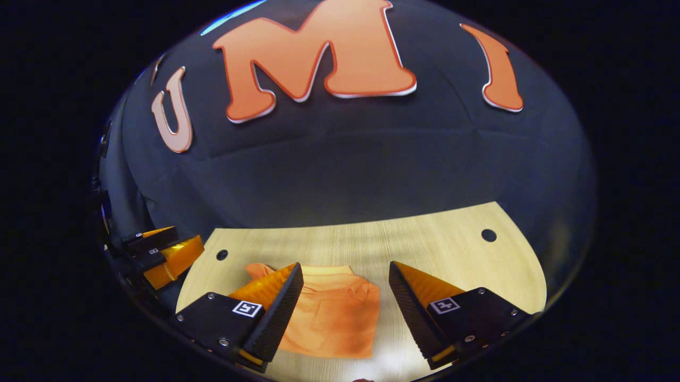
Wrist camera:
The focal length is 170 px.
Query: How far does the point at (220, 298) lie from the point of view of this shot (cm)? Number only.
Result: 6.1
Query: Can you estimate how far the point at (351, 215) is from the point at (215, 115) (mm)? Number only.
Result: 457
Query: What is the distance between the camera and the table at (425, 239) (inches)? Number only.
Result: 15.5
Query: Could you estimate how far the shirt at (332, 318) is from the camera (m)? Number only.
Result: 0.246
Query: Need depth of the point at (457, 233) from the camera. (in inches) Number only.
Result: 14.8
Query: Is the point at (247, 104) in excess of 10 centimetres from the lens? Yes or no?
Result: yes
